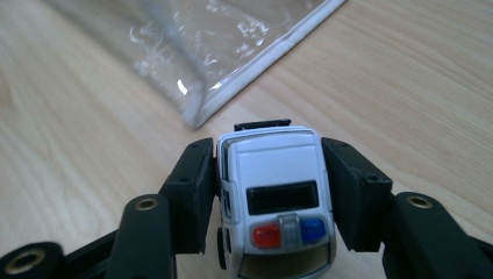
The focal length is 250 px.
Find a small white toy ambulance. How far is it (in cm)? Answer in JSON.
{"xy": [276, 235], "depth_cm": 7.1}
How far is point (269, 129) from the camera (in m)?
0.08
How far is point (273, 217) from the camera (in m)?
0.07
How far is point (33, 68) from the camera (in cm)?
17.0
